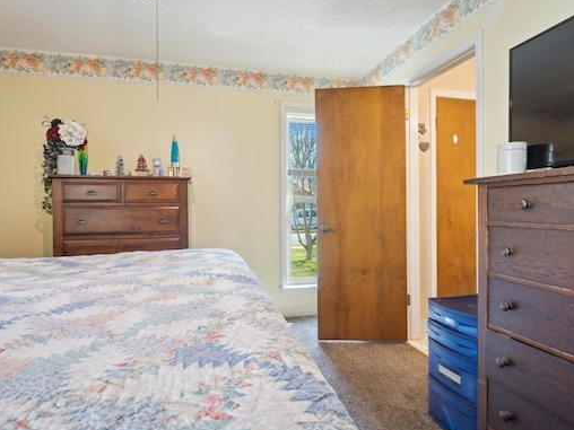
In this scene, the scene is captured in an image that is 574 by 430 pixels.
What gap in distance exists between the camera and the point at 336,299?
2876 mm

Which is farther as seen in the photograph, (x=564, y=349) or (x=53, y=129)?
(x=53, y=129)

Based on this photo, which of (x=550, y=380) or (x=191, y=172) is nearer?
(x=550, y=380)

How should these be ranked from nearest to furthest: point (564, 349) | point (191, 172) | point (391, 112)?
point (564, 349)
point (391, 112)
point (191, 172)

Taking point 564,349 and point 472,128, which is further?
point 472,128

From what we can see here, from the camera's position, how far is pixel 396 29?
2.72m

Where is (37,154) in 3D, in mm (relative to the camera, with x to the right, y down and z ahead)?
(-2171, -531, 3078)

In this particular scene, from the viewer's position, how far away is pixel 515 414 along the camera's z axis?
1252mm

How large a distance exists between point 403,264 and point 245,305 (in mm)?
2133

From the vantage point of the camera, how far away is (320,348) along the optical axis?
9.05 feet

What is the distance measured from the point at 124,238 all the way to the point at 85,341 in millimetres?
2154

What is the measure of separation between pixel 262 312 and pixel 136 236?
2.16 metres

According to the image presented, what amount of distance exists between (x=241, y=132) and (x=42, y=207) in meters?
1.89

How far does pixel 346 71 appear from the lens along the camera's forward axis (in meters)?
3.54

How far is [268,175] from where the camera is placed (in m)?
3.55

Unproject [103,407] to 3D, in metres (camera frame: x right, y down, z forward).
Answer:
(-0.27, 0.28, 0.51)

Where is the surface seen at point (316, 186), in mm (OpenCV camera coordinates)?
(248, -233, 2913)

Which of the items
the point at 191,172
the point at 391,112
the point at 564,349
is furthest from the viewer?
the point at 191,172

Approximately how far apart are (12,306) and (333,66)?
317 centimetres

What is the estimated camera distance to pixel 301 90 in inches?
142

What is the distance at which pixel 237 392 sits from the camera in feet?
1.82

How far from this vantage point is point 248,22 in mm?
2565

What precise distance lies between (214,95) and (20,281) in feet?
8.33
